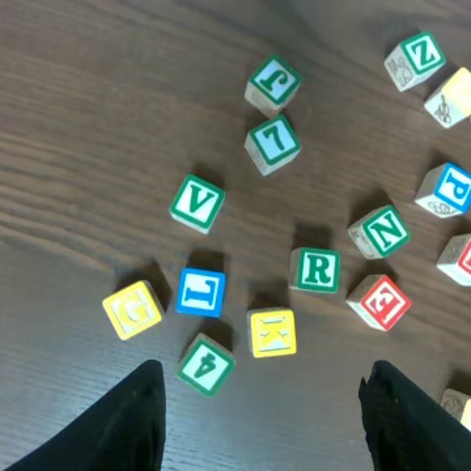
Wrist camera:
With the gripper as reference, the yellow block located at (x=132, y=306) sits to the left.
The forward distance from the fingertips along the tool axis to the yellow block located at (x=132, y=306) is 16 centimeters.
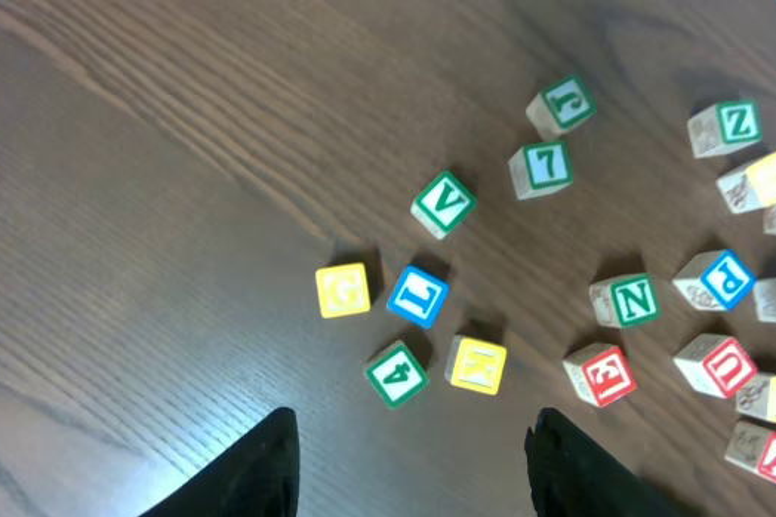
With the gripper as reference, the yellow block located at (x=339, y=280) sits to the left.
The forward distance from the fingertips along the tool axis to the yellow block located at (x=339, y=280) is 19 centimeters.
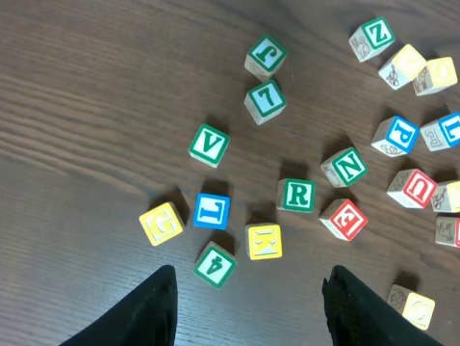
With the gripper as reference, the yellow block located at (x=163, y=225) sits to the left.
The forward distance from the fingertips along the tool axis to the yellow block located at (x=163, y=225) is 16 centimeters.
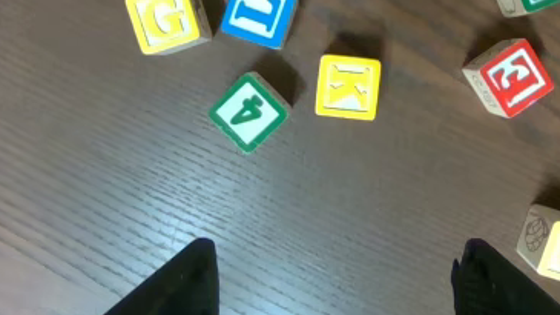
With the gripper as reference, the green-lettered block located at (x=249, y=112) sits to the left.
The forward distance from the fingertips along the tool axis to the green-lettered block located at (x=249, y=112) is 15 centimeters.
